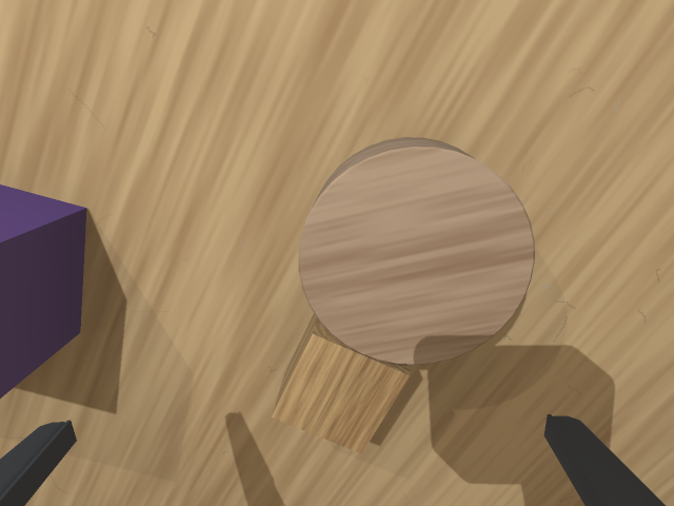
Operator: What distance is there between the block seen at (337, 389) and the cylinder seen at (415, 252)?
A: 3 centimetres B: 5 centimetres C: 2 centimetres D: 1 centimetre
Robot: B: 5 centimetres
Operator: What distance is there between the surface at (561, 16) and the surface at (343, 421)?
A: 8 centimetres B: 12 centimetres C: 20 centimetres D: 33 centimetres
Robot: B: 12 centimetres
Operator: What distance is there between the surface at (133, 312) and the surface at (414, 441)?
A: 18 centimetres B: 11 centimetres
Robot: B: 11 centimetres
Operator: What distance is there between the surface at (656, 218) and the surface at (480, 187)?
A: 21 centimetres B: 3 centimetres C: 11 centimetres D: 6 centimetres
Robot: D: 6 centimetres
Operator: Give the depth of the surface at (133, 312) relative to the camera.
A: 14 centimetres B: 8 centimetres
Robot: A: 14 centimetres
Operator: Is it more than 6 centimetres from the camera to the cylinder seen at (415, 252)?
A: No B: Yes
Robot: B: Yes
